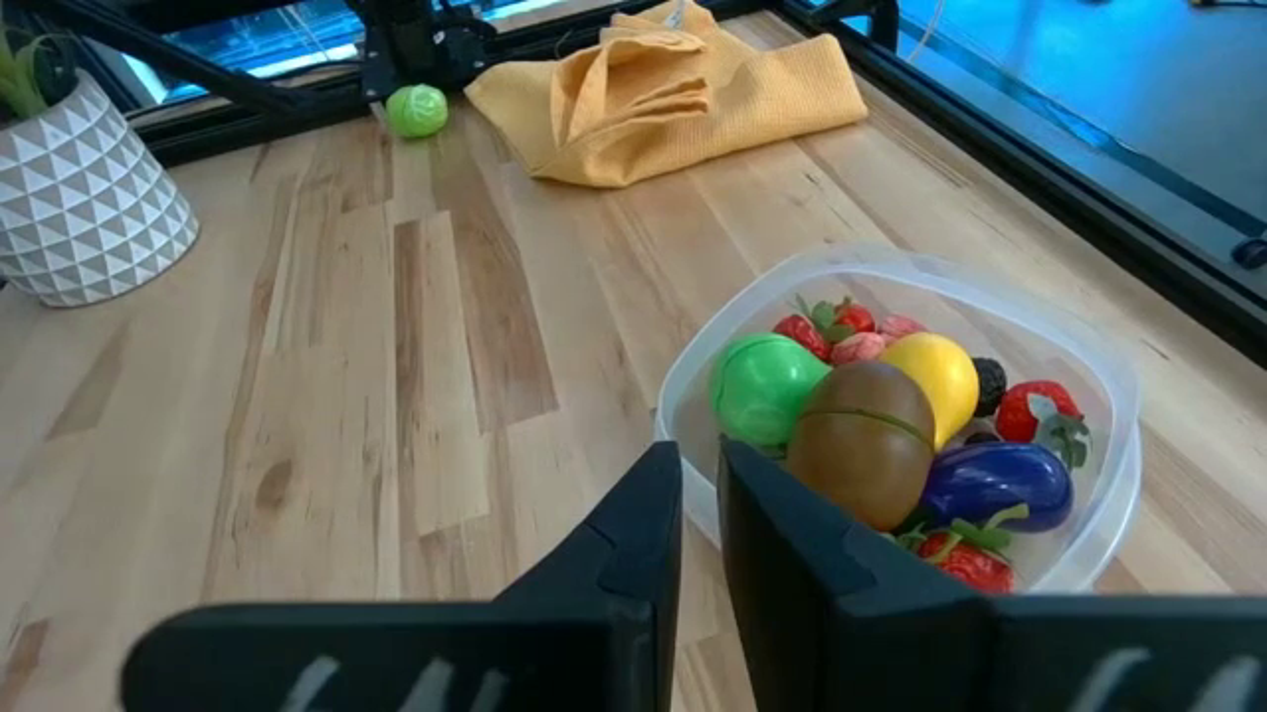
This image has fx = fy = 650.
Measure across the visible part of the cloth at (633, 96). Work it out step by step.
Physical span ≈ 27.8 cm
Endpoints: (502, 133), (834, 40)
Span in pixels = √((834 − 502)² + (133 − 40)²) = 345 px
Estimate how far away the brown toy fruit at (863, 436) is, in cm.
22.4
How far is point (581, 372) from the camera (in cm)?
36.1
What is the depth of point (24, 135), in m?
0.402
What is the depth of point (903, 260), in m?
0.331
